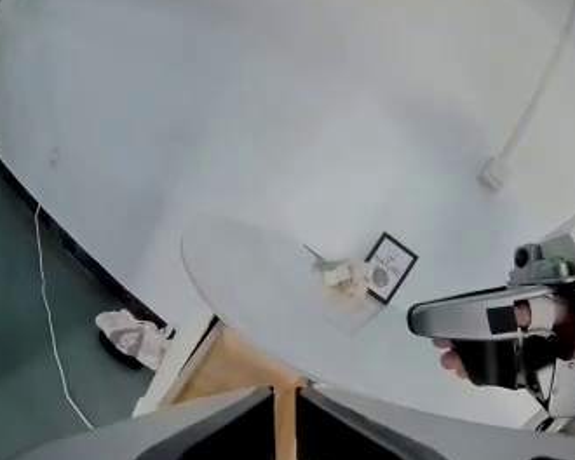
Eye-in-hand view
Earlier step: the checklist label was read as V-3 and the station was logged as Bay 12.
Can you tell if point 192,201 is more than 70 cm away from the camera? Return a boolean.
True
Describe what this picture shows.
A tilted view of a white surface with a small framed print against a pale wall, an open compartment with a wooden-looking inside below it, a crumpled cloth on the green floor, and a hand holding a metal and black device at the right.
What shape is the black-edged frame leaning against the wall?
Rectangular
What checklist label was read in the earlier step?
V-3
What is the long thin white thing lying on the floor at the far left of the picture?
A white cable
Depth reading at point 452,349?
19.4 cm.
In this photo, does the drawer at 211,363 lie less than 100 cm from the point the shot was taken from? Return a boolean.
True
